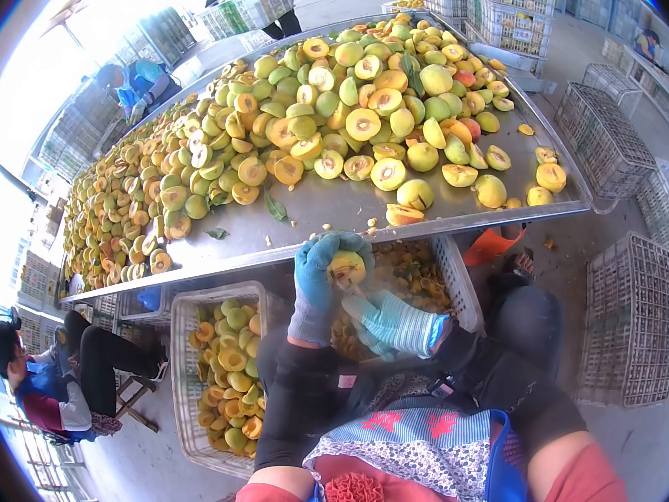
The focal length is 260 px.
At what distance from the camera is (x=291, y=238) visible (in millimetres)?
470

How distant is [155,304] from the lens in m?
0.727

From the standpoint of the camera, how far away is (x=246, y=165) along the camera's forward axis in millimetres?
497

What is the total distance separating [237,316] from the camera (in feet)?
2.122

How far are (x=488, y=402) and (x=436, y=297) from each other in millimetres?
413

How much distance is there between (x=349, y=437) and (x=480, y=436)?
153mm

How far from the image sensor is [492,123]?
432mm

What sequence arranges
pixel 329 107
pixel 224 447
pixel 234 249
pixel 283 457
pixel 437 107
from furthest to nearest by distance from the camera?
1. pixel 224 447
2. pixel 234 249
3. pixel 329 107
4. pixel 437 107
5. pixel 283 457

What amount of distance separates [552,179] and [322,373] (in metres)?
0.505

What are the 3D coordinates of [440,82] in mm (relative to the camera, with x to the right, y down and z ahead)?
(202, -338, 395)

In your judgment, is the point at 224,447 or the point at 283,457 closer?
the point at 283,457

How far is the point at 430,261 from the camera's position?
2.290ft

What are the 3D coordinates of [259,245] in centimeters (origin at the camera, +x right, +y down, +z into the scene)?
(-14.6, -1.1, 49.1)

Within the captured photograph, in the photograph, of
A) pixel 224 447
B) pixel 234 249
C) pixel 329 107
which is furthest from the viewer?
pixel 224 447

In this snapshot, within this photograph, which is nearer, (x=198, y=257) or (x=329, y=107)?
(x=329, y=107)

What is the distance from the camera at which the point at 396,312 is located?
293 millimetres

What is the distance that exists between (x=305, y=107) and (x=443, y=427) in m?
0.573

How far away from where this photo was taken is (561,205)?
29.4 cm

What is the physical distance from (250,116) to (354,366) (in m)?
0.568

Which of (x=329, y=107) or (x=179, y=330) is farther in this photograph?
(x=179, y=330)

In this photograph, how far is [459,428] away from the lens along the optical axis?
0.207 metres

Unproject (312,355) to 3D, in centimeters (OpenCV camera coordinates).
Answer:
(-3.0, 13.9, 32.2)

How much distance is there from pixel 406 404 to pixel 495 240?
0.425 meters
